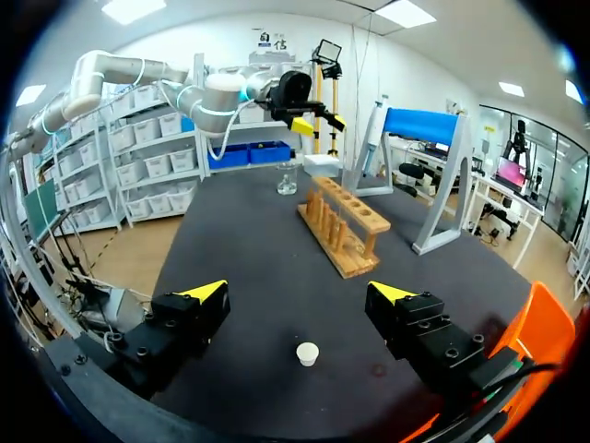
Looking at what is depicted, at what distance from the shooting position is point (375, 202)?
0.526m

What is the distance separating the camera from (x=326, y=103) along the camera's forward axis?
7.473 feet

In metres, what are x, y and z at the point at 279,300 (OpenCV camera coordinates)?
(-0.026, 0.115, 0.248)

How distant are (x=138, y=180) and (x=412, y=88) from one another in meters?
4.327

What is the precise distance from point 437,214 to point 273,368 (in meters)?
0.343

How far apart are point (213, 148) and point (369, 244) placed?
7.805ft

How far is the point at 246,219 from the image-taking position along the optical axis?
1.472 ft

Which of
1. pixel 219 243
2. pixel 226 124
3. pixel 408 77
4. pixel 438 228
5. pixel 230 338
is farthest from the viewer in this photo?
pixel 408 77

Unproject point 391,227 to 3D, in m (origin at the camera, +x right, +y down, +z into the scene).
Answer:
(0.210, 0.025, 0.408)

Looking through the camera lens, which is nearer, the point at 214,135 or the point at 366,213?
the point at 366,213

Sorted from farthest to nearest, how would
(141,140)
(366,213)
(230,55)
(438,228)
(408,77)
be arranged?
(408,77) > (230,55) > (141,140) > (438,228) > (366,213)

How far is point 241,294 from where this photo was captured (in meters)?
0.254

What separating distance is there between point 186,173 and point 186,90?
62.30 inches

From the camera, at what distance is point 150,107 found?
1376mm

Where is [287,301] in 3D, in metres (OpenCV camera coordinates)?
(-0.016, 0.115, 0.247)

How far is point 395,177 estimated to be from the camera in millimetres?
2318

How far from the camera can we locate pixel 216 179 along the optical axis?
2.432 ft

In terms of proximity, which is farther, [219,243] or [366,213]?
[219,243]

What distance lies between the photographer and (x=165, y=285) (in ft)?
0.816

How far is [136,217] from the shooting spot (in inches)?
68.87

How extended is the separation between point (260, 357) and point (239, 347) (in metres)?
0.028

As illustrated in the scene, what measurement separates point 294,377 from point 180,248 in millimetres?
318

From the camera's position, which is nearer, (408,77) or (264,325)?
(264,325)
